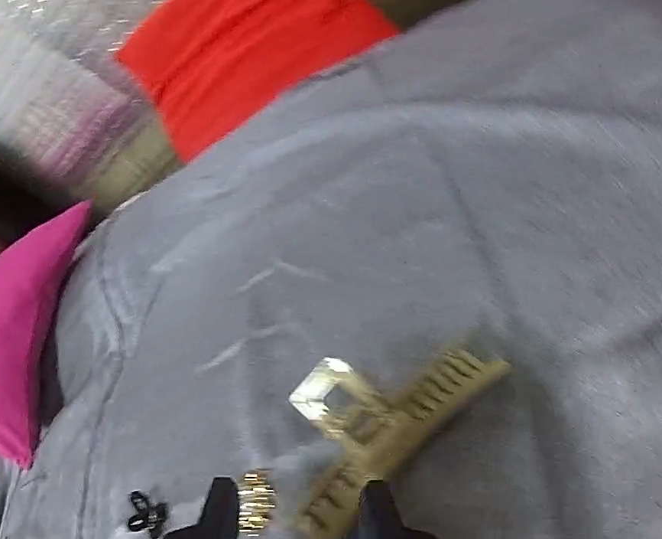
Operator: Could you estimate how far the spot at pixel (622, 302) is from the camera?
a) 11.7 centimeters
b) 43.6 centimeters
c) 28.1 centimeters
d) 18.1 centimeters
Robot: d
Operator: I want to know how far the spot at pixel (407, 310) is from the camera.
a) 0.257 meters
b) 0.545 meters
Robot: a
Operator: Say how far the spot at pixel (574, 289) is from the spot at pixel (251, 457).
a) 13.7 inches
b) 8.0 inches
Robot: b
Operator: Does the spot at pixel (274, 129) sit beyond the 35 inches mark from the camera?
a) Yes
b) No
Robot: b
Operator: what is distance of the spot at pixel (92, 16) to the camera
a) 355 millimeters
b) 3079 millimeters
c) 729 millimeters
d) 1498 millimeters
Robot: c
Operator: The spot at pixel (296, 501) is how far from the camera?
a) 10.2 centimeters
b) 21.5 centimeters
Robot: b
